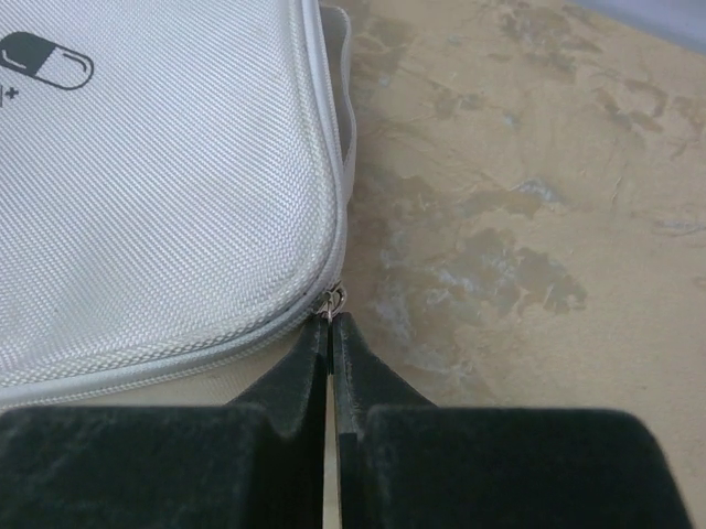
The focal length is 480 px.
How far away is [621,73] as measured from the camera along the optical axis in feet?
0.933

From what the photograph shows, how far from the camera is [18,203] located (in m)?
0.147

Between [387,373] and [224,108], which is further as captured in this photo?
[224,108]

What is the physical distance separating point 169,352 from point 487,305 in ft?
0.495

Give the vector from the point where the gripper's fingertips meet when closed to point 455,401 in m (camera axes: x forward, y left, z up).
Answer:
(0.057, -0.051, -0.041)

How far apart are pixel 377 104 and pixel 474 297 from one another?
0.128m

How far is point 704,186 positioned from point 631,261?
6.3 cm

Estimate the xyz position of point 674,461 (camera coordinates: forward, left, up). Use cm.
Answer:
(19.5, -13.0, -8.0)

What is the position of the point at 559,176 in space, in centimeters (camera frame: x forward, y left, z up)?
(25.4, -10.8, 4.6)

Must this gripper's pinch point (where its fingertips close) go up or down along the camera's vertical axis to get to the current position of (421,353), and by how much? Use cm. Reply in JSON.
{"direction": "down", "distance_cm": 2.2}

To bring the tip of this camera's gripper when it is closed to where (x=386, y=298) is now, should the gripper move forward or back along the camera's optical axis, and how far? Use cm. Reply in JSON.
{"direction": "forward", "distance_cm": 7.9}

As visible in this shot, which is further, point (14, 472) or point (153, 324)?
point (153, 324)

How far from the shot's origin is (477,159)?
26.1 centimetres

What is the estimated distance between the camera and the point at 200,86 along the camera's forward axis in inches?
6.37

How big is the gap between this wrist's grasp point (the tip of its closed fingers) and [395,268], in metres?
0.091

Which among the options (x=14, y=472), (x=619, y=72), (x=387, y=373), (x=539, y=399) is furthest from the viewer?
(x=619, y=72)

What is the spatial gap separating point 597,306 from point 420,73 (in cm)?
16.6

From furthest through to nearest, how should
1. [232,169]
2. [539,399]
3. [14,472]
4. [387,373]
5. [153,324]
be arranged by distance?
1. [539,399]
2. [232,169]
3. [153,324]
4. [387,373]
5. [14,472]

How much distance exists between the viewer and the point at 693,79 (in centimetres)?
28.1

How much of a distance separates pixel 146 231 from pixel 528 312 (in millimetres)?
168

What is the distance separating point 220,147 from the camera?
0.151 m

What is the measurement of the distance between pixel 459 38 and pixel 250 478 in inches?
12.51

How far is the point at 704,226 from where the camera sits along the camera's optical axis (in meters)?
0.240

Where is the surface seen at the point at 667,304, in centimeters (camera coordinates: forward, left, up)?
(22.3, -14.5, -1.9)

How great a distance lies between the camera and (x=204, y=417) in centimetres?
3.4

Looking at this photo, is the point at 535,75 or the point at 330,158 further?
the point at 535,75

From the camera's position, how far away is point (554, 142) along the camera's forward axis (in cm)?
26.4
